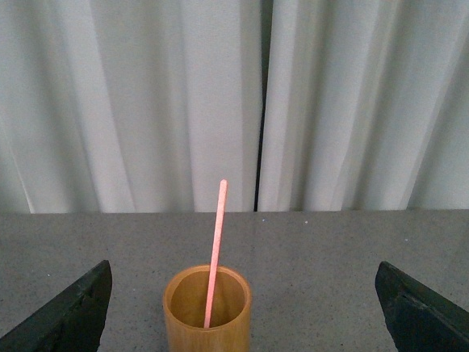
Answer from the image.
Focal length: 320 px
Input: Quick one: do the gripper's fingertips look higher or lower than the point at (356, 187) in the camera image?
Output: Lower.
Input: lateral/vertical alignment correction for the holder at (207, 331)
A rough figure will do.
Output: Left: 1 cm, down: 16 cm.
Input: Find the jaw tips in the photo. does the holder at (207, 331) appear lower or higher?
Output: Lower.
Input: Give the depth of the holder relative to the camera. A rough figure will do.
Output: 26 cm.
